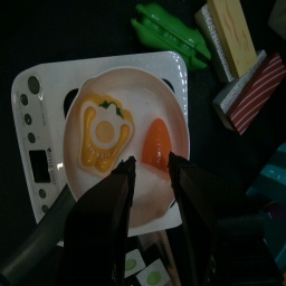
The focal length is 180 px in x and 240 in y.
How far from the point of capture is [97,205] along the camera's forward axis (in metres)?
0.08

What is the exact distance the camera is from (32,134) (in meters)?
0.19

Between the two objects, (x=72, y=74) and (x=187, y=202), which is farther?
(x=72, y=74)

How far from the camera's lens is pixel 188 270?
10.14 inches

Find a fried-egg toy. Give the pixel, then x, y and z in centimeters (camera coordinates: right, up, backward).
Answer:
(100, 133), at (-4.2, 0.6, -16.6)

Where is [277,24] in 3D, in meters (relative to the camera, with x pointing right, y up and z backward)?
(0.156, 0.104, -0.203)

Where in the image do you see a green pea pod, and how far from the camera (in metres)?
(175, 35), 0.176 metres

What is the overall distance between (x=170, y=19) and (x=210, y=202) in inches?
5.77

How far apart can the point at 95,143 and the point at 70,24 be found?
0.10 m

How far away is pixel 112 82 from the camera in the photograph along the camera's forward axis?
16.3 cm

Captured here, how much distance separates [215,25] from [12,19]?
21.0 cm

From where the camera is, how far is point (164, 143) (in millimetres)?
171

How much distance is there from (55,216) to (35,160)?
55 millimetres

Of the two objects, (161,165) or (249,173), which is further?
(249,173)

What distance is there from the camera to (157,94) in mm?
167

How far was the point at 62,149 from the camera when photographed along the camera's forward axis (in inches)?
6.26

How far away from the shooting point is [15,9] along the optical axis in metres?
0.18

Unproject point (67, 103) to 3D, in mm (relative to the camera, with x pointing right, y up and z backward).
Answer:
(-78, 30, -179)

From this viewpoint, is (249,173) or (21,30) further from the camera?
(249,173)
